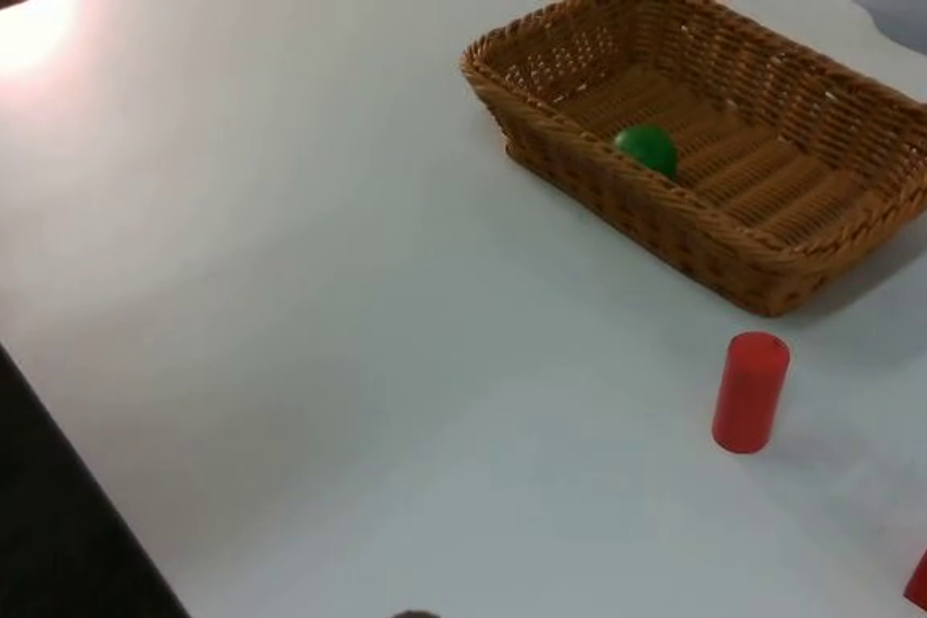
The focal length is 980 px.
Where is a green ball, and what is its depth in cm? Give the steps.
Location: (641, 141)
Endpoints: (620, 130), (675, 158)
Size in pixels = sqrt((675 - 620)^2 + (158 - 130)^2) = 62 px
Physical size ≈ 3.8 cm
Distance from the camera = focal length * physical size / size in pixels = 980 * 3.8 / 62 = 60.1 cm
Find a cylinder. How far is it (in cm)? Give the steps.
Location: (756, 355)
Endpoints: (720, 386), (777, 398)
Size in pixels = sqrt((777 - 720)^2 + (398 - 386)^2) = 58 px
Physical size ≈ 2.7 cm
Distance from the camera = focal length * physical size / size in pixels = 980 * 2.7 / 58 = 45.6 cm
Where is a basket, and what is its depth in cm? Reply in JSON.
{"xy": [806, 160], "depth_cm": 66.1}
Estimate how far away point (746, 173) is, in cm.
65.3
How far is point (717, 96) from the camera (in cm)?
70.2
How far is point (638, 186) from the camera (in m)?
0.556
